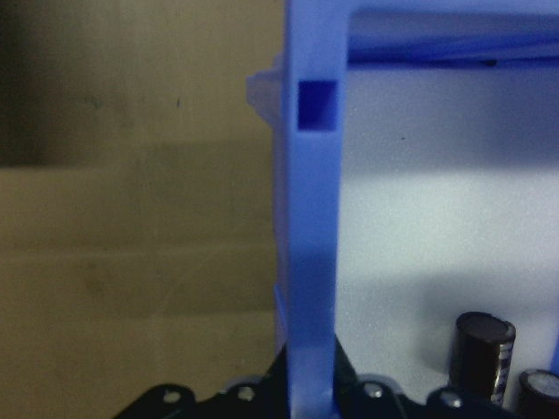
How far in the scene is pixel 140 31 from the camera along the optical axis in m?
0.288

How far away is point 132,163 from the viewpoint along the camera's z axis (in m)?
0.313

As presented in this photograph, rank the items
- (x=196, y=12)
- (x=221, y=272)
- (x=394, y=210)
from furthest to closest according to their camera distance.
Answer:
1. (x=221, y=272)
2. (x=196, y=12)
3. (x=394, y=210)

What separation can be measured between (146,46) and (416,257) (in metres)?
0.229

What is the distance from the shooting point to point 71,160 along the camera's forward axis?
30.8 cm

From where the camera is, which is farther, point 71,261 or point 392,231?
point 71,261

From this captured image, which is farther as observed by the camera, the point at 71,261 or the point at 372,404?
the point at 71,261

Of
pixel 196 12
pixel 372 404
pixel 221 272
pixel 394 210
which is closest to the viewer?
pixel 372 404

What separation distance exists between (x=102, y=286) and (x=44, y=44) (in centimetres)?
18.6

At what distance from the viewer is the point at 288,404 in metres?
0.113

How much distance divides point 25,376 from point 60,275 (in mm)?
103

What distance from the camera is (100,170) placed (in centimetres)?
31.2

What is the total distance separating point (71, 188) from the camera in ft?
1.029

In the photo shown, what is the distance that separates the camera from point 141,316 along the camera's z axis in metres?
0.350

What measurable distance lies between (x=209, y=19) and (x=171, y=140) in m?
0.090

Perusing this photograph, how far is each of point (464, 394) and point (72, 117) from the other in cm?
29.9

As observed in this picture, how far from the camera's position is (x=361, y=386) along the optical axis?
116 mm

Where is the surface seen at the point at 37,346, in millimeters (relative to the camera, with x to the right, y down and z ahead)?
(-204, 115, 348)

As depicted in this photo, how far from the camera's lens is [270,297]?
35.7cm

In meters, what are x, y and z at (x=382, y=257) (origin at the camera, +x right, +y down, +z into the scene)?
(0.050, 0.023, 0.201)

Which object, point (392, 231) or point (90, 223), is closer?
point (392, 231)

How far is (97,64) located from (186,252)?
6.03 inches

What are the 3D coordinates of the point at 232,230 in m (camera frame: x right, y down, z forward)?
(-0.038, 0.017, 0.335)
